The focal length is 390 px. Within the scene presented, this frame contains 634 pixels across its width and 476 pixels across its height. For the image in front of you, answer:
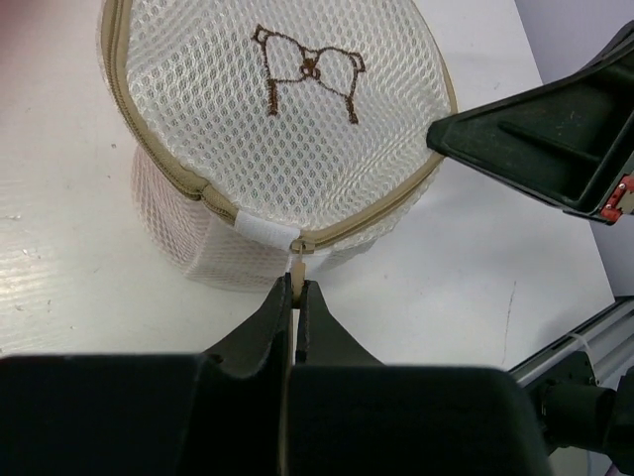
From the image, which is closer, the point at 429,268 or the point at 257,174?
the point at 257,174

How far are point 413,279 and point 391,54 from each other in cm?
23.6

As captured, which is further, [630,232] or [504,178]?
[630,232]

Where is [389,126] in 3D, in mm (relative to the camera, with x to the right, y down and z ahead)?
(36, -55, 187)

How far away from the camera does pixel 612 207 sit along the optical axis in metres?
0.17

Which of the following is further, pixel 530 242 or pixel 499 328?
pixel 530 242

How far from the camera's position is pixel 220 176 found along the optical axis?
14.2cm

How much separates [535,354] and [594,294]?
175 mm

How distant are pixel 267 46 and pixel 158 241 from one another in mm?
163

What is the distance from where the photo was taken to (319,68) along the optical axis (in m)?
0.17

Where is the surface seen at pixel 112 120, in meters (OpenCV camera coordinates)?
(-0.143, -0.085, 0.271)

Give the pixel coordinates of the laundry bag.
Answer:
(287, 129)

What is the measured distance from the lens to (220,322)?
280 millimetres

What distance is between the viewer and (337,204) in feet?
0.53

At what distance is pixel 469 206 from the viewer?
0.44 metres

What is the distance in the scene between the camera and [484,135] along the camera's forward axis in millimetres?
198

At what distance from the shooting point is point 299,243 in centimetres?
14.8

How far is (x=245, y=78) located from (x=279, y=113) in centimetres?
1.9

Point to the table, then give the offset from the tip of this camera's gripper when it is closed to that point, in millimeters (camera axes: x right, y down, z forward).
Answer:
(59, 288), offset (-152, 12, 88)
